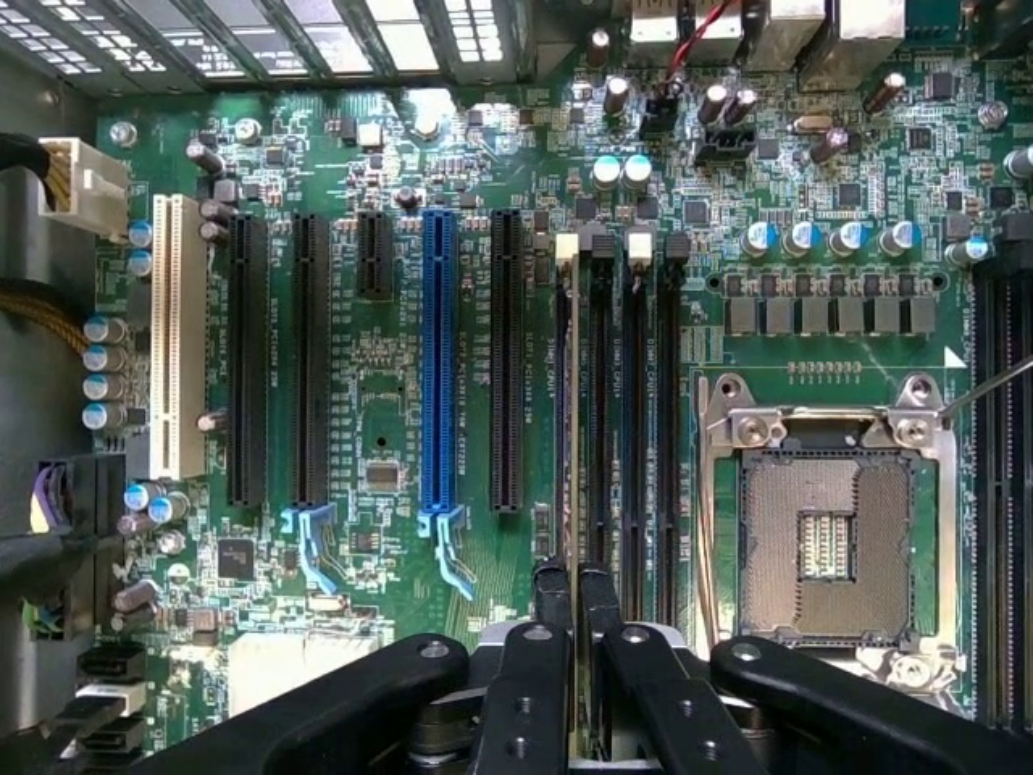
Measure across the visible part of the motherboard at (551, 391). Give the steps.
Actual size ≈ 26.9 cm
Edge pixels: (87, 411), (972, 374)
Size in pixels = √((972 - 87)² + (411 - 374)²) = 886 px
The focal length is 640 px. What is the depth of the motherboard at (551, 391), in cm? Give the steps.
Distance = focal length × actual size / size in pixels = 640 × 26.9 / 886 = 19.4 cm
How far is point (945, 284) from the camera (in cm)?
18.8
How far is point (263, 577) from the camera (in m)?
0.200
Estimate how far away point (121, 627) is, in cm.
19.4
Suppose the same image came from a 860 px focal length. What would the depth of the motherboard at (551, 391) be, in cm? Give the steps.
Distance = focal length × actual size / size in pixels = 860 × 26.9 / 886 = 26.1 cm
